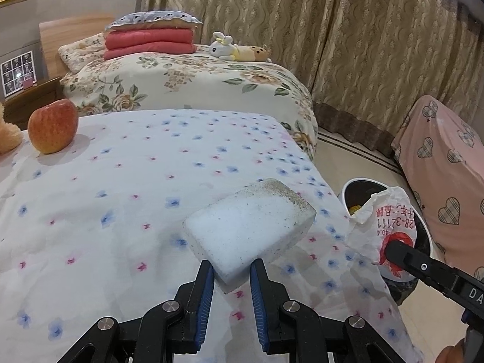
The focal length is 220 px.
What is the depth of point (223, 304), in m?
0.15
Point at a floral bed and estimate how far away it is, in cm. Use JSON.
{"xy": [205, 81], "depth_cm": 80.0}
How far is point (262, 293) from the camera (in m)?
0.09
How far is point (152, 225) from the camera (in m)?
0.19
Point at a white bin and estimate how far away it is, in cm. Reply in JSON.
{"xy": [353, 187], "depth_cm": 34.1}
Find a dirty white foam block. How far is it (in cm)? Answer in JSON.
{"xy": [251, 228], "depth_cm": 12.8}
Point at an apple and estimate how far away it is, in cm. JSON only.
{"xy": [52, 125], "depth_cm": 21.8}
